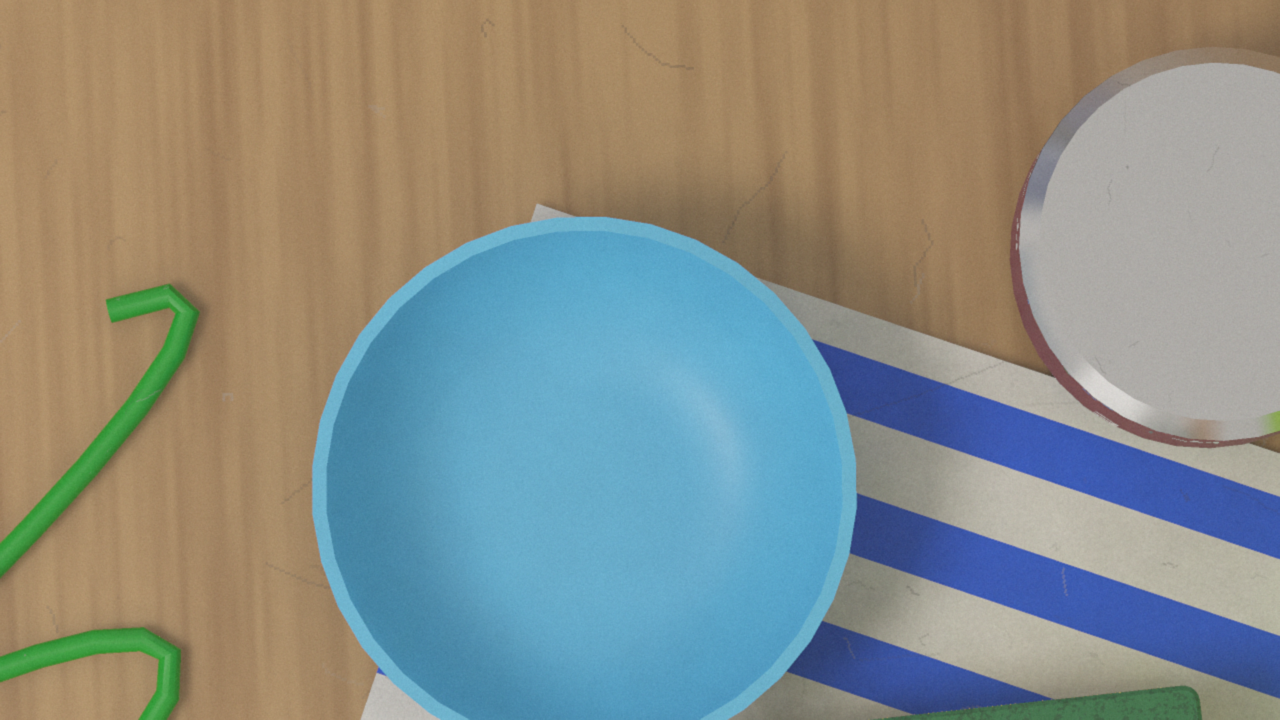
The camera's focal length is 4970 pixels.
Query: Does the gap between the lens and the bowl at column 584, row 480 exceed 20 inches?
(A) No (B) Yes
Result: B
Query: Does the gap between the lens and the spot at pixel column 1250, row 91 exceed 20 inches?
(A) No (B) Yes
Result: B
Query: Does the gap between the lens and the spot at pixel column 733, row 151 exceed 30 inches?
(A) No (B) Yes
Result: B
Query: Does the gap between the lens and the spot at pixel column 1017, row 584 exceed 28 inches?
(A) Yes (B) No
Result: A
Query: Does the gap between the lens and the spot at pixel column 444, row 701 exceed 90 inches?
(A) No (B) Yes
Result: A
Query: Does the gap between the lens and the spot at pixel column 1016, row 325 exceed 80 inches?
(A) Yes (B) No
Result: B
